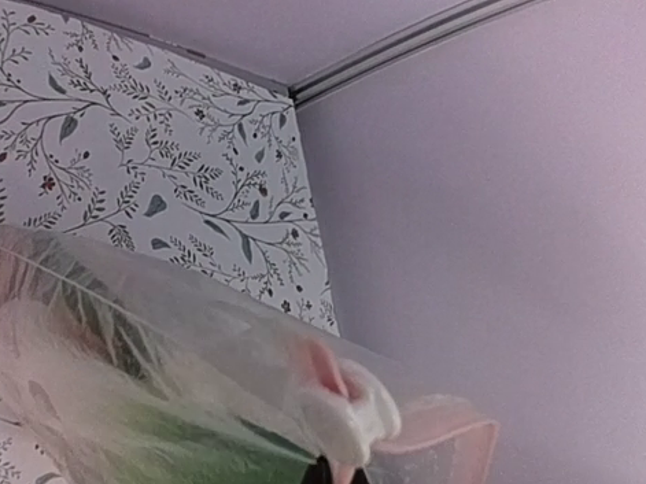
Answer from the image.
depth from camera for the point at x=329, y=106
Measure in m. 0.728m
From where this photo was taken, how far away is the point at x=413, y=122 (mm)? 647mm
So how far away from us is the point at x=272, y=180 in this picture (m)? 0.612m
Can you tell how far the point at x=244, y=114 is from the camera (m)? 0.598m
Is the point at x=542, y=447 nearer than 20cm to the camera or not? no
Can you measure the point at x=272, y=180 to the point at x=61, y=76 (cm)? 30.6cm
